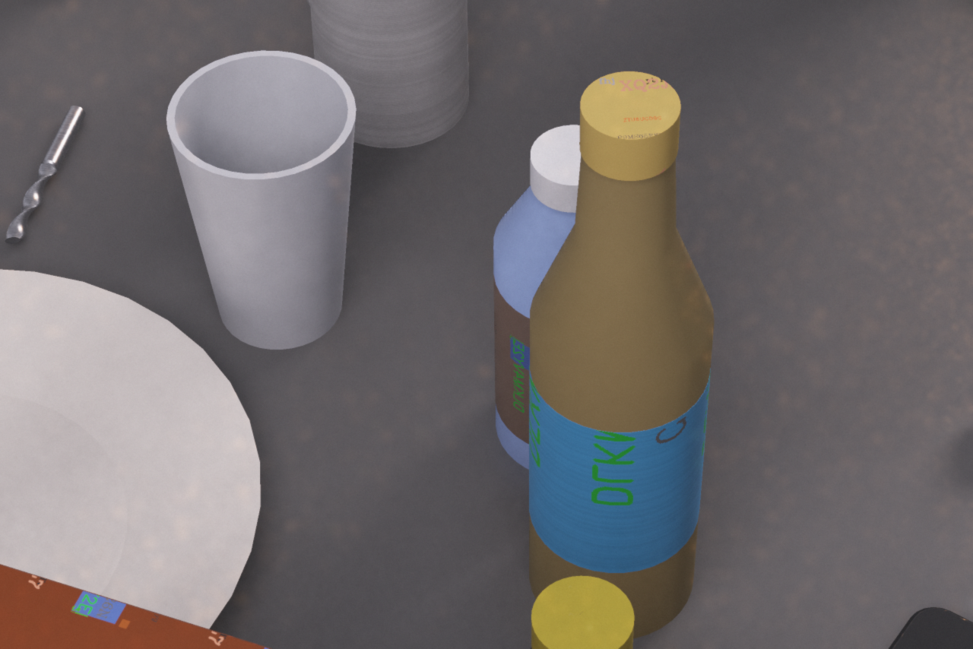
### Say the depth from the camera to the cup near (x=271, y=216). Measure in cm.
about 94.9 centimeters

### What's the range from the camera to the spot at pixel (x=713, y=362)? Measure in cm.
about 100.9 centimeters

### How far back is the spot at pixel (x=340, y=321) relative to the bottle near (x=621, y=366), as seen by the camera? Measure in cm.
about 21.1 centimeters

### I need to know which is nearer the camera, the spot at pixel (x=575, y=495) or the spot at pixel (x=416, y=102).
the spot at pixel (x=575, y=495)

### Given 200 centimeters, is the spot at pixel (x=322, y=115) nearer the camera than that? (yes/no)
yes

